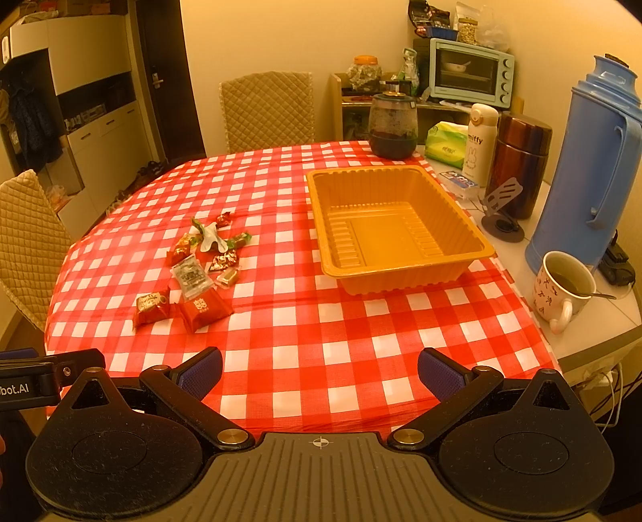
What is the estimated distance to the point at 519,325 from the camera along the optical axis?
314mm

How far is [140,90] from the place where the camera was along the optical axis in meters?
2.28

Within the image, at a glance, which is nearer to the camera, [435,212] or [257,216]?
[435,212]

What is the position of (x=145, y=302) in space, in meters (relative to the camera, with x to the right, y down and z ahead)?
(-0.231, 0.032, 0.348)

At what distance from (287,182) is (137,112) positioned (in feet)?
9.76

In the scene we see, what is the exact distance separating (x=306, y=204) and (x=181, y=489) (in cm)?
53.5

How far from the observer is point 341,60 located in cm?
122.4

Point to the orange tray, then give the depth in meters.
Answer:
(474, 235), 0.355 meters

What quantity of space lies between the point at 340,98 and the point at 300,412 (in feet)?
3.80

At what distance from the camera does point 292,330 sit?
1.119ft

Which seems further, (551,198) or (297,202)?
(297,202)

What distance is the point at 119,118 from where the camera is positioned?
6.883 feet

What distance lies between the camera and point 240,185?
63.4 cm

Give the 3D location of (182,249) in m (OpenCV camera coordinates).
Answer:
(-0.221, -0.045, 0.444)

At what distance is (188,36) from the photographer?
1.07 meters

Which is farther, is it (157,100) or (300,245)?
(157,100)

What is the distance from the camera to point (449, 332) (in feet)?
1.06

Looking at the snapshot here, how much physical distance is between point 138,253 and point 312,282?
0.34m
